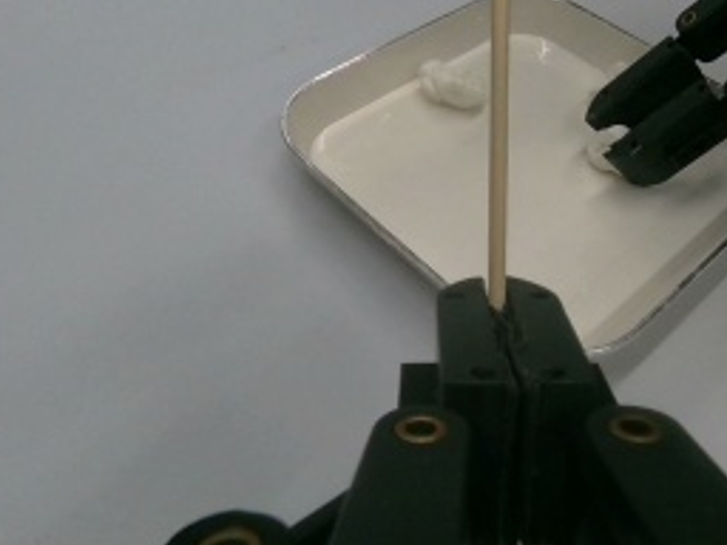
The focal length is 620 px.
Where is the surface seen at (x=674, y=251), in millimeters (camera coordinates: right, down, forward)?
(108, -8, 205)

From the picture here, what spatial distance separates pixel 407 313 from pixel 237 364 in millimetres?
54

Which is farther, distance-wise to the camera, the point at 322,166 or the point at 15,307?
the point at 322,166

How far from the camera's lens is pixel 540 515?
0.247ft

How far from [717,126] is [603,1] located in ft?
0.468

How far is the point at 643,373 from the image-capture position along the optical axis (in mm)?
180

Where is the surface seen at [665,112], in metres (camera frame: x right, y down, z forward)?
(0.102, -0.054, 0.200)

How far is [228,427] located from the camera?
17.7 centimetres

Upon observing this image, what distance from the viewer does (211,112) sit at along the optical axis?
26.1 centimetres

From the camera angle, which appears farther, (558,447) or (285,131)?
(285,131)

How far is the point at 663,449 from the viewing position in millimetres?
62

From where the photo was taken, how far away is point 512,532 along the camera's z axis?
7.9 centimetres

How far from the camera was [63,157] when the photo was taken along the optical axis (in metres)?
0.247

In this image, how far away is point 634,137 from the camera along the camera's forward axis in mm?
208

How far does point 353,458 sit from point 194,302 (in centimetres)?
7.4

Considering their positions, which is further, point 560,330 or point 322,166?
point 322,166

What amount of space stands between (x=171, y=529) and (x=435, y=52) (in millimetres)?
207
